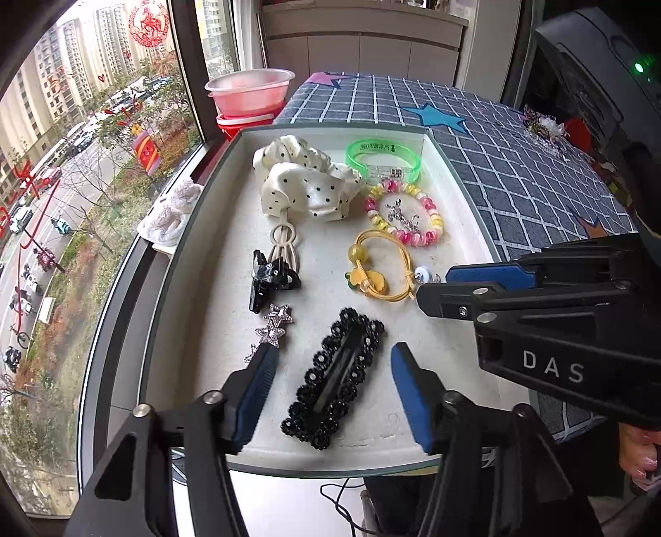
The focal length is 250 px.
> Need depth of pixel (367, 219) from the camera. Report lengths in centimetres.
That's 20 centimetres.
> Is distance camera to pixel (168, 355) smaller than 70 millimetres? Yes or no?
no
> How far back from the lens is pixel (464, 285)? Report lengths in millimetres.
Estimated at 112 millimetres.
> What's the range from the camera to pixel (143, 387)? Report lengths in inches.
It's 4 inches away.
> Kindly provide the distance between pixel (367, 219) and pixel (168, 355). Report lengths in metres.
Just about 0.17 metres.
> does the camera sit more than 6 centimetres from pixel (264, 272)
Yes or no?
yes
